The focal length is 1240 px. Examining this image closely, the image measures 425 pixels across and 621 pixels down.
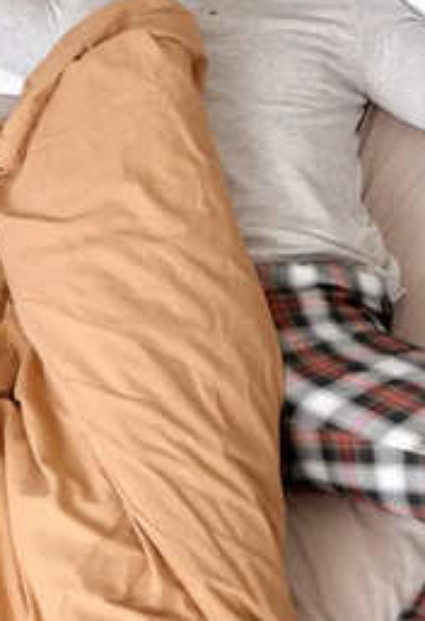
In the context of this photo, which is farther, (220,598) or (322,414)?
(322,414)

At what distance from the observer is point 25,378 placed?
47.8 inches

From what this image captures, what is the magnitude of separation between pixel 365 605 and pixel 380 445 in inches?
6.2

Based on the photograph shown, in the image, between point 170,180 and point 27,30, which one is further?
point 27,30

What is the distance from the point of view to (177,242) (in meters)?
1.20

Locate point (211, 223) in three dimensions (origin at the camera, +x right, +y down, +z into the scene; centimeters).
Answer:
(0, -9, 123)

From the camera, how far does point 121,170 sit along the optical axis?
4.08 feet

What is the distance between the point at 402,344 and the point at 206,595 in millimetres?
416

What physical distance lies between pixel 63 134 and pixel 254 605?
0.53 m

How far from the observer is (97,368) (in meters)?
1.15

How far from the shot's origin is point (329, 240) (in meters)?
1.42

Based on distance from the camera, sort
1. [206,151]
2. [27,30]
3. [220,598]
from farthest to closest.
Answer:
[27,30]
[206,151]
[220,598]

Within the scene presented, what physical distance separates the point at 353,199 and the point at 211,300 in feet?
1.27

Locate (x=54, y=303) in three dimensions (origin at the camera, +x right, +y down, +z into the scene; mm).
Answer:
(-152, -7, 1193)

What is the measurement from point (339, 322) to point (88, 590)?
461mm

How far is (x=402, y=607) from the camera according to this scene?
118 cm

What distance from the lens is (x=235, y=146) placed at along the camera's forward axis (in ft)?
4.87

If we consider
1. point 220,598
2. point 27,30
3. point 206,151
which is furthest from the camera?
point 27,30

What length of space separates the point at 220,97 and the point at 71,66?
0.23 meters

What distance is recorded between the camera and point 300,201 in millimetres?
1449

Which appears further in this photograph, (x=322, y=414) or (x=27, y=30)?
(x=27, y=30)

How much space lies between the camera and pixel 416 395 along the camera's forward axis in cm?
127

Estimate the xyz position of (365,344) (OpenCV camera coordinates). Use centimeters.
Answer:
(17, 4, 134)
